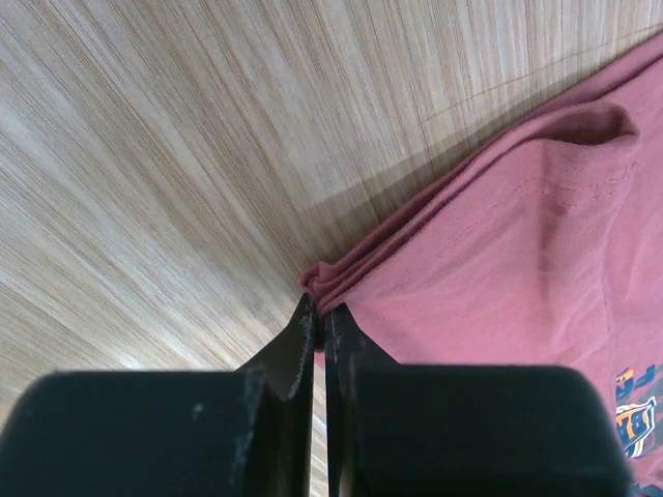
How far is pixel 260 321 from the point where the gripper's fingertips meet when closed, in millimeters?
27

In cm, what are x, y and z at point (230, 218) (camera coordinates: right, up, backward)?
(-3.2, 1.0, -12.7)

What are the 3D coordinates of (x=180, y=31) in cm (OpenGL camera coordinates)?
(-3.5, 5.1, -9.4)

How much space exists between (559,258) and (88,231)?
0.181 meters

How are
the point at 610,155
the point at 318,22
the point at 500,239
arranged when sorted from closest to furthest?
the point at 318,22 < the point at 610,155 < the point at 500,239

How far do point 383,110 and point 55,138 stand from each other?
8.7 cm

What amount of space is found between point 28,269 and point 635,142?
203 millimetres

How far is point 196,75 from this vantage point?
100mm

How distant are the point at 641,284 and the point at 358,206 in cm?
18.8

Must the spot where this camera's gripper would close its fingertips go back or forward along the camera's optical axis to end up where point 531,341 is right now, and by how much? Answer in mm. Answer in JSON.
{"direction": "forward", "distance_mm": 68}

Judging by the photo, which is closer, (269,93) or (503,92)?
(269,93)

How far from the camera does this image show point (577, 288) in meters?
0.193

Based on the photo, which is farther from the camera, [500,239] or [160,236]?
[500,239]

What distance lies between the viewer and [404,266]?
6.00 inches

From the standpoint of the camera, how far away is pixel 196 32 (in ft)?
0.312

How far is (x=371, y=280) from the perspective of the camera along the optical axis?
0.149 meters

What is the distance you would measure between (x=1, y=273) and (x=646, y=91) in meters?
0.219

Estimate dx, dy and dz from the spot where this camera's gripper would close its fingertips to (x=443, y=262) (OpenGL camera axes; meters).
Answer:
(0.047, 0.014, -0.010)

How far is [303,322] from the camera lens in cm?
11.1

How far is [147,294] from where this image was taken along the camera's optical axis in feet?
0.440

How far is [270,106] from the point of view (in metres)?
0.110

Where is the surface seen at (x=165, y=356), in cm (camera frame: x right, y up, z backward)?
(-6.3, -4.0, -15.3)

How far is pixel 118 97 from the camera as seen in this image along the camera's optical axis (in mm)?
98

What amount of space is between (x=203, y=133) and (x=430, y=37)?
68 millimetres

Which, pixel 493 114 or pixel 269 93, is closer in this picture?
pixel 269 93

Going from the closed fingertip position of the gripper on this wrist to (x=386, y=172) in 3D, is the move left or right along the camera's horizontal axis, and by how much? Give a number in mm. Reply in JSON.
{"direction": "right", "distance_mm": 21}

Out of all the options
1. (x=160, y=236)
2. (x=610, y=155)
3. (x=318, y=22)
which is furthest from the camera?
(x=610, y=155)
